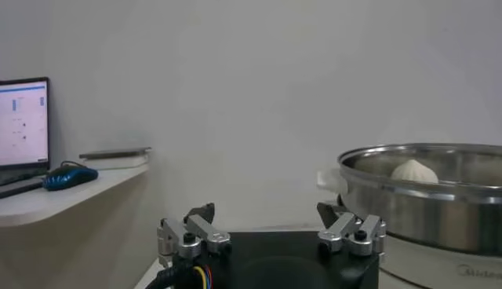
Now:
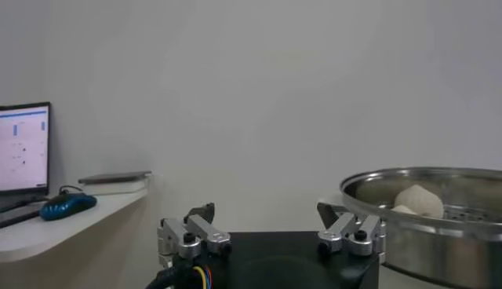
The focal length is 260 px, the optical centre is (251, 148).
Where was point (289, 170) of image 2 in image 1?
[288, 147]
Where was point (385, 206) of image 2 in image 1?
[382, 181]
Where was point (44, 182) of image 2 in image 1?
[45, 157]
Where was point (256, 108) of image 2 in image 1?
[256, 85]
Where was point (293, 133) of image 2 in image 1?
[293, 111]
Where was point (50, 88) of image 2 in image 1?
[48, 62]
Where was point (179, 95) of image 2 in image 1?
[178, 71]
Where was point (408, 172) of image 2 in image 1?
[405, 148]
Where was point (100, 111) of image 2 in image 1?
[99, 86]
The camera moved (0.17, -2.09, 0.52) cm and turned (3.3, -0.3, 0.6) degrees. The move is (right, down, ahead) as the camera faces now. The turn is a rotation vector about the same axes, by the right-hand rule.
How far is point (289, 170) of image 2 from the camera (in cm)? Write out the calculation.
In image 1: (288, 147)
Lens distortion: small
Corrected for the turn = (288, 147) rotated by (-3.3, 0.3, -0.6) degrees = (290, 162)
Parallax in y = 162 - 170 = -8 px, too small to triangulate
Depth by eye ≈ 66.3 cm
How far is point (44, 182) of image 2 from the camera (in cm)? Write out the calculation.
In image 1: (45, 157)
Lens distortion: small
Corrected for the turn = (45, 157) rotated by (-3.3, 0.3, -0.6) degrees = (47, 174)
Parallax in y = 174 - 182 = -8 px, too small to triangulate
Depth by eye ≈ 65.7 cm
